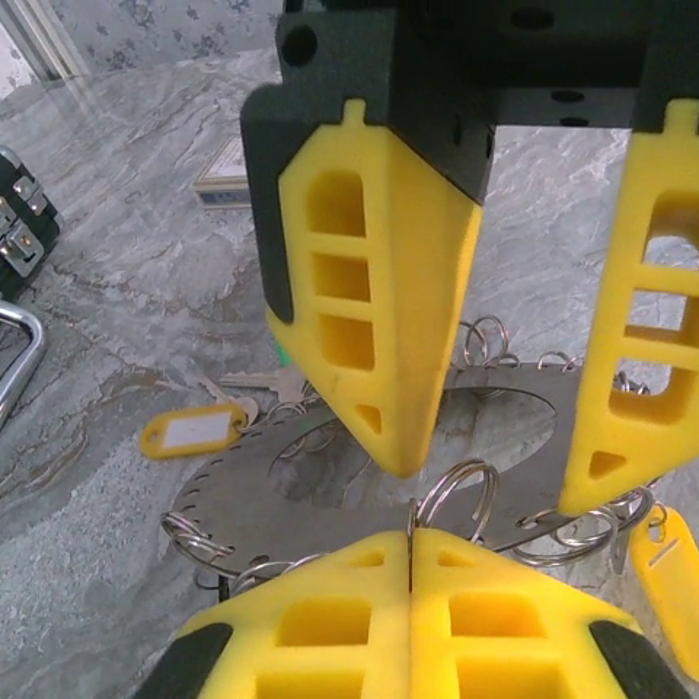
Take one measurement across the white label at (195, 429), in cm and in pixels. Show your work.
Real size ≈ 2.9 cm
Edge pixels: (165, 434), (230, 425)
Size in pixels = √((230 - 165)² + (434 - 425)²) = 66 px
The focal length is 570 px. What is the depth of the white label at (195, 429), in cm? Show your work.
Distance from the camera = focal length · real size / size in pixels = 570 · 2.9 / 66 = 25.0 cm
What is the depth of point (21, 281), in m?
0.33
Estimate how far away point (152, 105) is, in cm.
49.1
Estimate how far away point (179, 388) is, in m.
0.26
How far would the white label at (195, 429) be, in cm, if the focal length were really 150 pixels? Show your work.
Distance from the camera = focal length · real size / size in pixels = 150 · 2.9 / 66 = 6.6 cm
